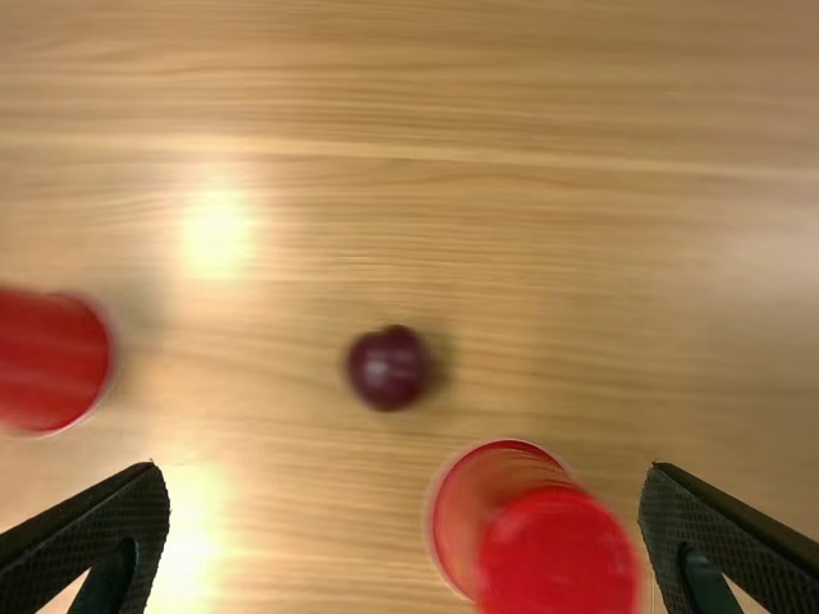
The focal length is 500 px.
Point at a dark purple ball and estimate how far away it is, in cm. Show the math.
Location: (388, 361)
Edge pixels: (351, 381), (428, 356)
Size in pixels = √((428 − 351)² + (381 − 356)²) = 81 px
Actual size ≈ 4.5 cm
Distance from the camera = focal length × actual size ÷ size in pixels = 500 × 4.5 ÷ 81 = 27.8 cm
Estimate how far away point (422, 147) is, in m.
0.357
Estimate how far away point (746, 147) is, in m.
0.347
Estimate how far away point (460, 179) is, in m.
0.350
